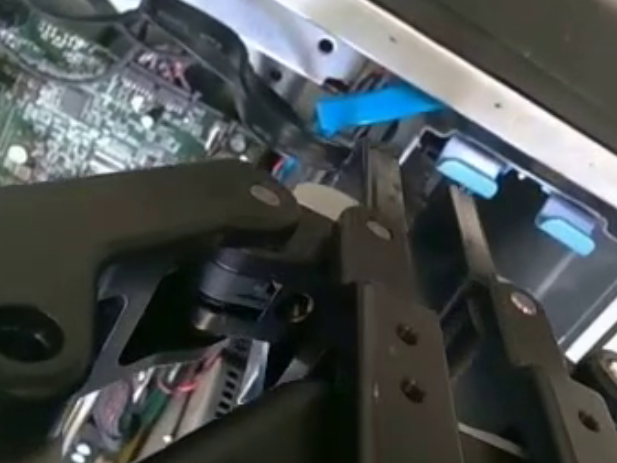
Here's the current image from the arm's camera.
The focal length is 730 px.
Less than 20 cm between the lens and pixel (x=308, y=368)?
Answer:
Yes.
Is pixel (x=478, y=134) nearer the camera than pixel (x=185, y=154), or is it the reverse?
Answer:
Pixel (x=478, y=134).
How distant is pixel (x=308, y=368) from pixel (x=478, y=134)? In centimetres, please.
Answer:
9.8 cm.
